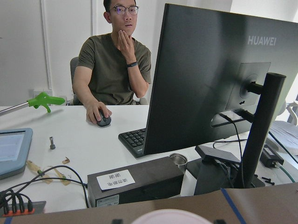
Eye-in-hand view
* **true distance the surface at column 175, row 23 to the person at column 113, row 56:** 974 mm
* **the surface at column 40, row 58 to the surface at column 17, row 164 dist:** 1706 mm
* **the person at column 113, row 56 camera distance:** 1292 mm
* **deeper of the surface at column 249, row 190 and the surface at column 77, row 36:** the surface at column 77, row 36
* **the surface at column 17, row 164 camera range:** 572 mm
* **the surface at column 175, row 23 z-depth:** 369 mm
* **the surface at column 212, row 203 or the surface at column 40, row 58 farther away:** the surface at column 40, row 58
